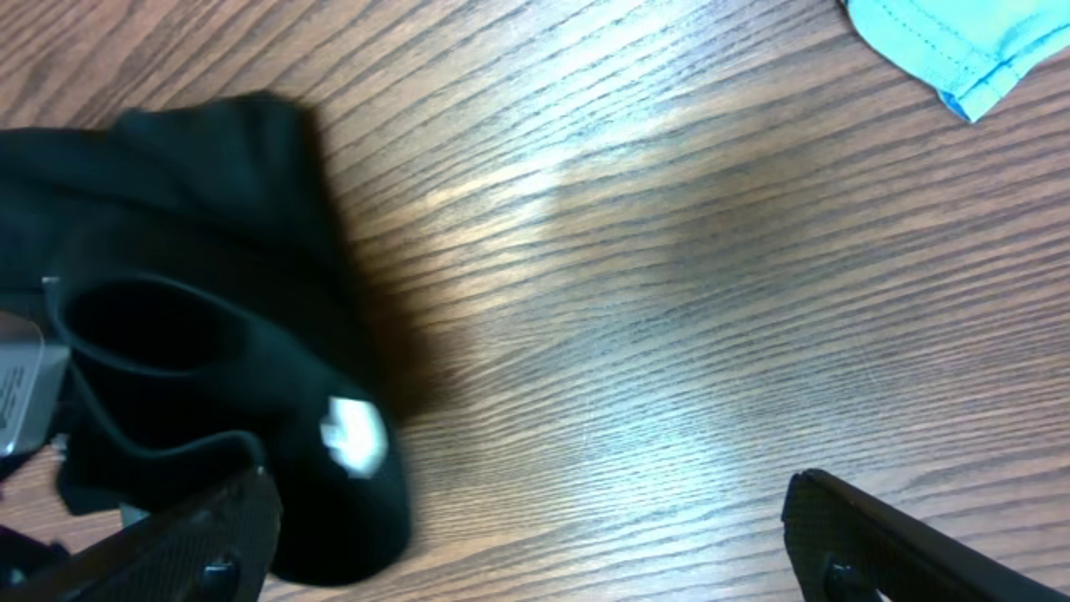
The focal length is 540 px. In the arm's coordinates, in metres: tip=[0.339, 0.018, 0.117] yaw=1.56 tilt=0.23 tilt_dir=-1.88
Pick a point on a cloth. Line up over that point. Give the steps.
Cloth: pixel (967, 44)
Where the gripper would land: (604, 276)
Gap right in the image ≈ 0.101 m
Gap up in the image ≈ 0.080 m
Image right, in the arm's axes = (cos(yaw), sin(yaw)) = (cos(1.56), sin(1.56)) = (0.011, 1.000)
Image up, in the arm's axes = (-sin(yaw), cos(yaw)) = (-1.000, 0.011)
Move = gap right × image right + gap up × image up = 0.101 × (0.011, 1.000) + 0.080 × (-1.000, 0.011) = (-0.079, 0.102) m
Target = tip + move = (0.339, 0.018) + (-0.079, 0.102) = (0.260, 0.120) m
Distance to move = √((-0.079)² + 0.102²) = 0.129 m
Lined up before the move (within 0.02 m)? 0.129 ≥ 0.02, so no
